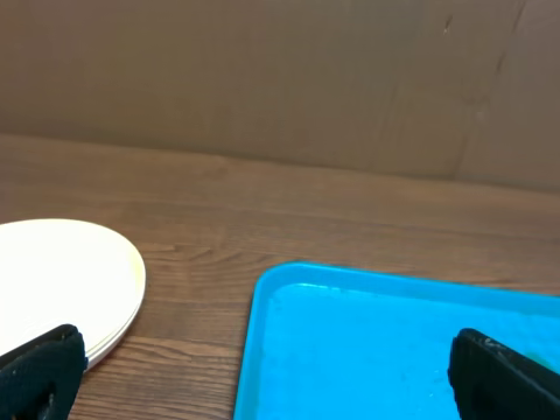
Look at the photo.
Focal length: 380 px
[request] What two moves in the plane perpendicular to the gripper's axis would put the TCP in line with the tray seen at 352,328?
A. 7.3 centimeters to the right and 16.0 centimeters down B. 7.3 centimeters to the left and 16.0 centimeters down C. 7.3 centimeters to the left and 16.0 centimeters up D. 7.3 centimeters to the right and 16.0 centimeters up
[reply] A. 7.3 centimeters to the right and 16.0 centimeters down
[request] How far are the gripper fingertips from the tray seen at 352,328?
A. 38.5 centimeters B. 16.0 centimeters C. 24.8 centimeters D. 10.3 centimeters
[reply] C. 24.8 centimeters
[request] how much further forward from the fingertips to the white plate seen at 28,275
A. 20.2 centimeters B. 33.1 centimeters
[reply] A. 20.2 centimeters
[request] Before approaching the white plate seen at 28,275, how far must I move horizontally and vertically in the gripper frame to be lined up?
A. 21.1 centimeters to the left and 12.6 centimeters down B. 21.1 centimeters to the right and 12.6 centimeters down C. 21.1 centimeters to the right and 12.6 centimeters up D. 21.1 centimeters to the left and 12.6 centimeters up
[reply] A. 21.1 centimeters to the left and 12.6 centimeters down
